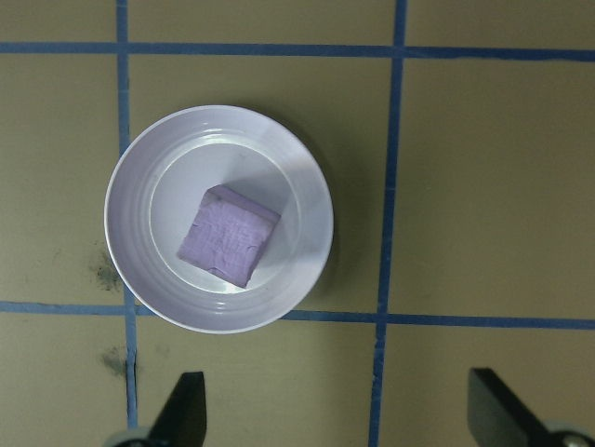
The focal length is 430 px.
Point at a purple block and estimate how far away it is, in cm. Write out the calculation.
Location: (226, 239)
Edges: (210, 272), (246, 197)
Apparent size = √((246 - 210)² + (272 - 197)²) = 83 px
True size ≈ 7.2 cm
Depth = focal length × true size / apparent size = 430 × 7.2 / 83 = 37.3 cm
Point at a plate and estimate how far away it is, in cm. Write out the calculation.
Location: (201, 148)
Edges: (104, 219), (332, 219)
Apparent size = 332 - 104 = 228 px
True size ≈ 19.8 cm
Depth = focal length × true size / apparent size = 430 × 19.8 / 228 = 37.3 cm
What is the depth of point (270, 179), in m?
0.387
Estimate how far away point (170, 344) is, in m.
0.416
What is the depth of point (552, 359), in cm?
40.5
